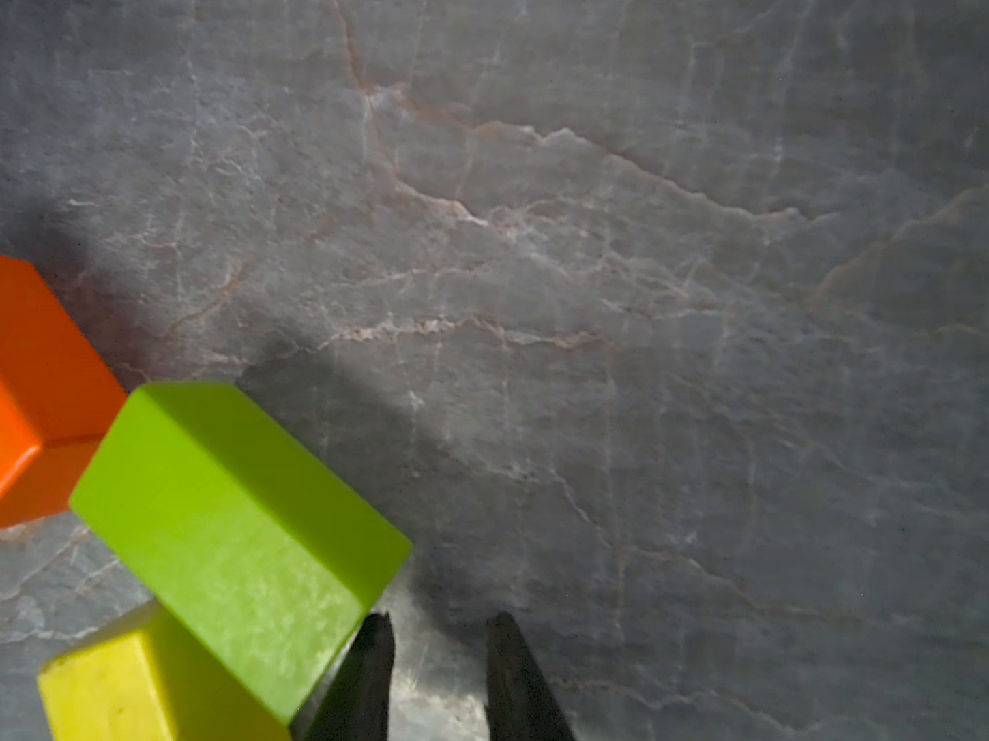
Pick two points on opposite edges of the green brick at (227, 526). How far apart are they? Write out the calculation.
Real span ≈ 5.6 cm
Edges: (113, 425), (350, 635)
Span in pixels = √((350 - 113)² + (635 - 425)²) = 317 px
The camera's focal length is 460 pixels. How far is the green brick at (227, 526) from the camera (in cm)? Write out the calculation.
Distance from the camera = focal length × real span / span in pixels = 460 × 5.6 / 317 = 8.1 cm
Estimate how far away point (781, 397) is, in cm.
9.6
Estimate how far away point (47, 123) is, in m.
0.131
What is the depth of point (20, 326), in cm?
11.0
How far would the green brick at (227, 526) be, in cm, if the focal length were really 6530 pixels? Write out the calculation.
Distance from the camera = focal length × real span / span in pixels = 6530 × 5.6 / 317 = 115.4 cm
